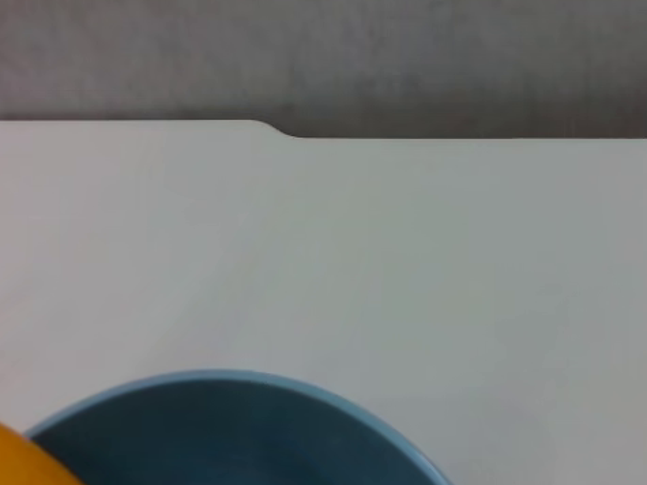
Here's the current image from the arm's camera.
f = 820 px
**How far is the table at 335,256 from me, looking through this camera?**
The camera's distance to the table at 335,256 comes out to 0.444 meters.

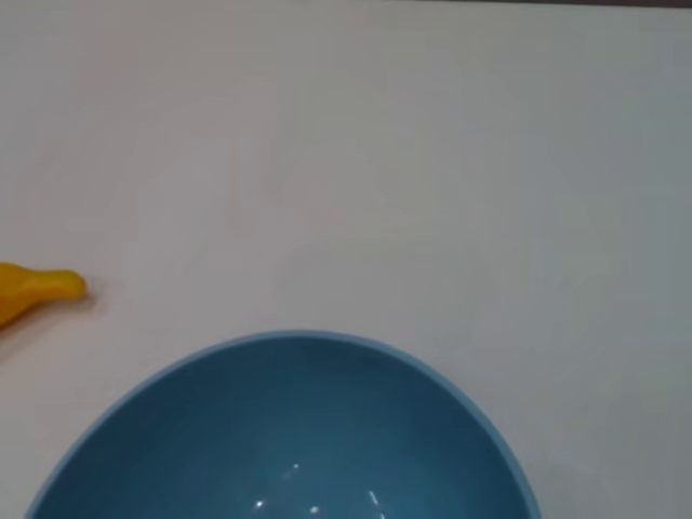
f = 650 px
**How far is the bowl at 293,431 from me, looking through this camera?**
The camera's distance to the bowl at 293,431 comes out to 0.247 meters.

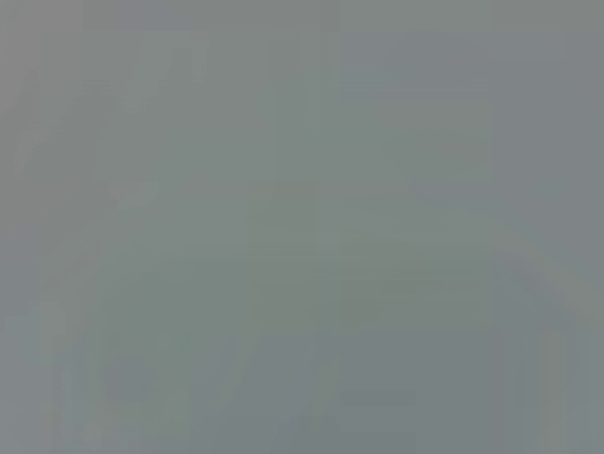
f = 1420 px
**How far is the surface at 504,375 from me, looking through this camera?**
The camera's distance to the surface at 504,375 comes out to 0.289 meters.

